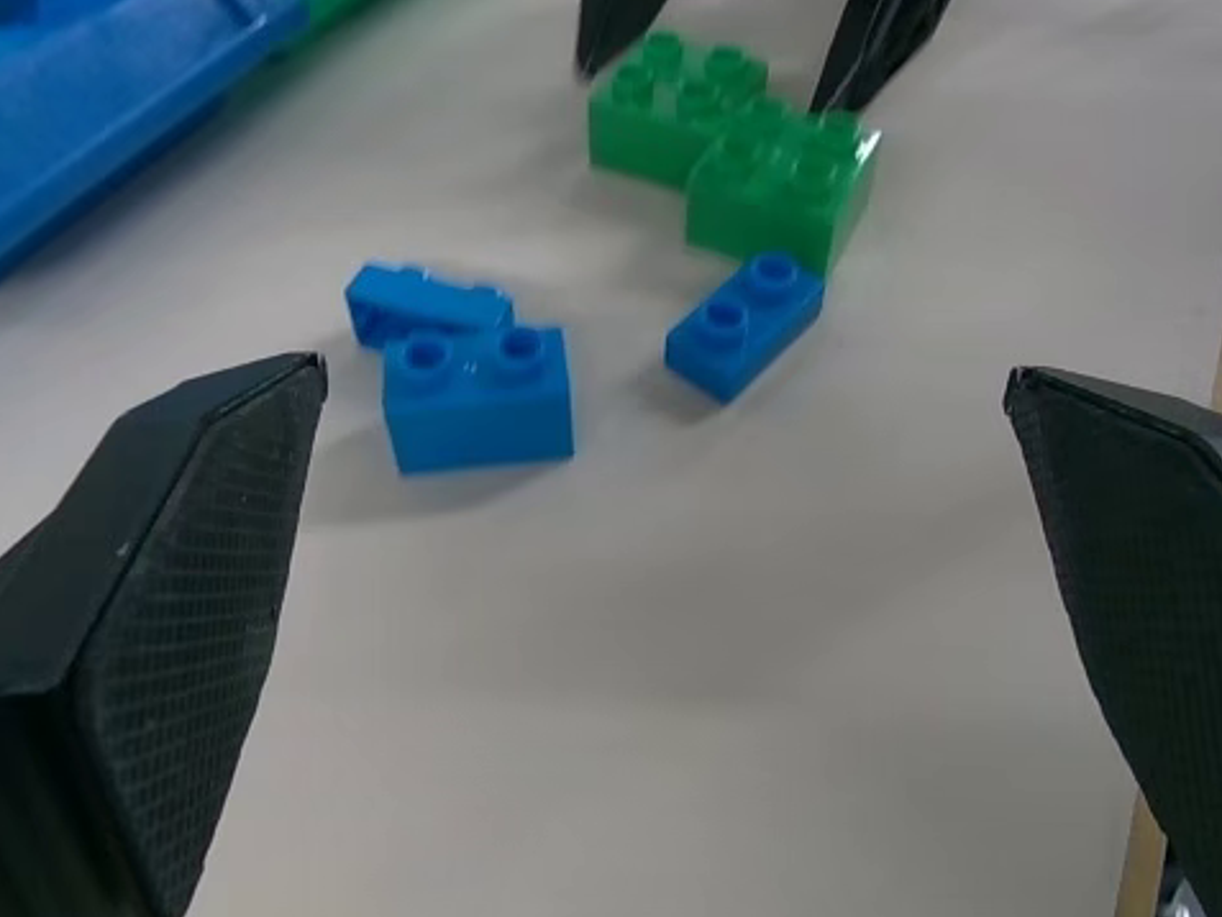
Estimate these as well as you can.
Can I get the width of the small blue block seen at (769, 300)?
Around 0.6 inches
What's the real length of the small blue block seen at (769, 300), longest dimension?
Around 1.2 inches
